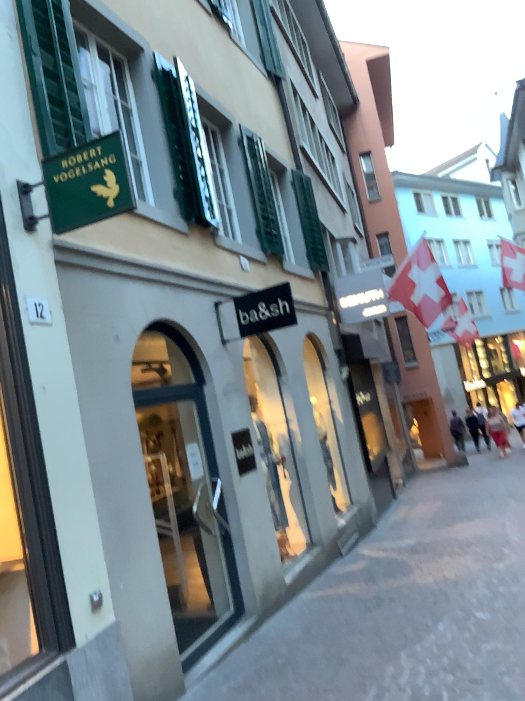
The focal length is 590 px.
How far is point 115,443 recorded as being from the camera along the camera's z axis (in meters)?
3.84

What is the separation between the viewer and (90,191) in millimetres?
3344

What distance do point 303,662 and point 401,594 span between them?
4.33 feet

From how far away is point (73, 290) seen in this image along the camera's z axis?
378cm

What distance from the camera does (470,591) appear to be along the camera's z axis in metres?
4.73

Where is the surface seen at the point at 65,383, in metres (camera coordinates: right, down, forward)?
(-1.15, 0.24, 3.48)

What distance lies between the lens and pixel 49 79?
3.98 metres

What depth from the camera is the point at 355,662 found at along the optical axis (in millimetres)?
3828

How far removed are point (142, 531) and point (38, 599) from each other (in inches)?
37.3

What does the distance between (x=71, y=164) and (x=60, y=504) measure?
6.30 feet

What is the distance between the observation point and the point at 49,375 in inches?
132

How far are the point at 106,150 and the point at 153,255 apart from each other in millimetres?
1385

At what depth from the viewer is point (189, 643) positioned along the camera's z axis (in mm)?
4395

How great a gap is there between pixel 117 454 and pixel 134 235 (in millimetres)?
1836

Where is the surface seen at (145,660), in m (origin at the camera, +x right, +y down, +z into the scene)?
(-0.72, 1.95, 3.63)

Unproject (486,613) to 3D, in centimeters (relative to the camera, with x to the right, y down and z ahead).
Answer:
(163, 195, 426)

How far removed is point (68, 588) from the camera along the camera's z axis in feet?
10.3
